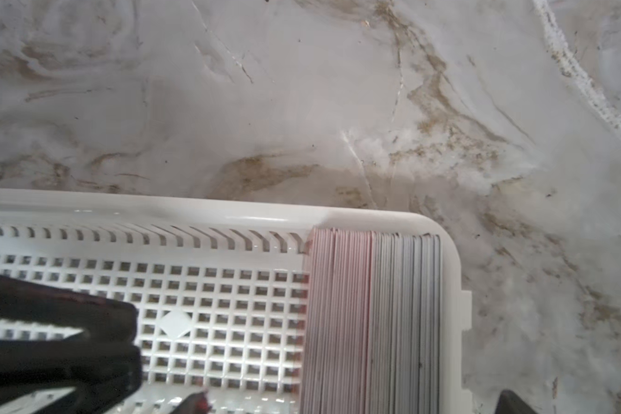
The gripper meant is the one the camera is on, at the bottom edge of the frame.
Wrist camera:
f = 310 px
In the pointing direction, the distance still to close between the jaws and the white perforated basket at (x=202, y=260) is 8.1 centimeters.
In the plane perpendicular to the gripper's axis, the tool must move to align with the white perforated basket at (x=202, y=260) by 8.2 centimeters to the left and 0.0 centimeters up.
